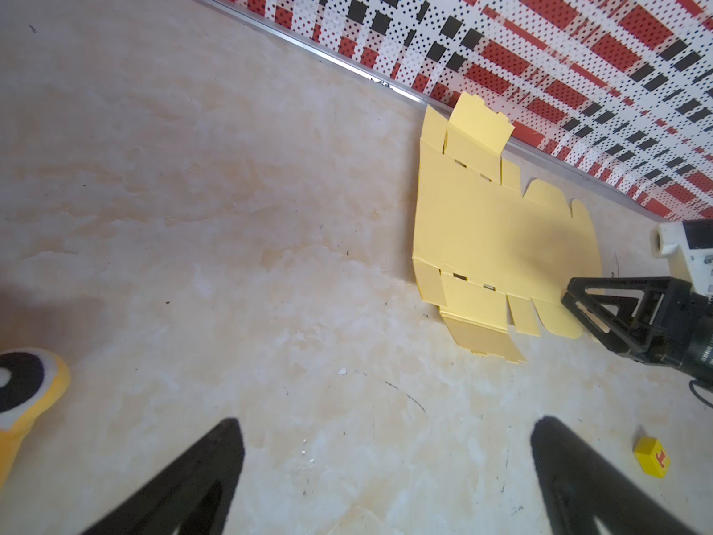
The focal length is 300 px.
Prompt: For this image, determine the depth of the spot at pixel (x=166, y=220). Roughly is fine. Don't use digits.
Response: twenty-six centimetres

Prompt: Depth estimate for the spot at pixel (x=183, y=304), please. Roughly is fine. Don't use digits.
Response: twenty-four centimetres

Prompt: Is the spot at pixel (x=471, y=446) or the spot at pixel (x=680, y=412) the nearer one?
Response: the spot at pixel (x=471, y=446)

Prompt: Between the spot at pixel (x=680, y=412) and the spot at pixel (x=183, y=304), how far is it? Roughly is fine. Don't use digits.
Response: sixty-four centimetres

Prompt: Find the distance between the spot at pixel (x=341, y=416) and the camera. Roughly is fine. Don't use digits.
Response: twenty-five centimetres

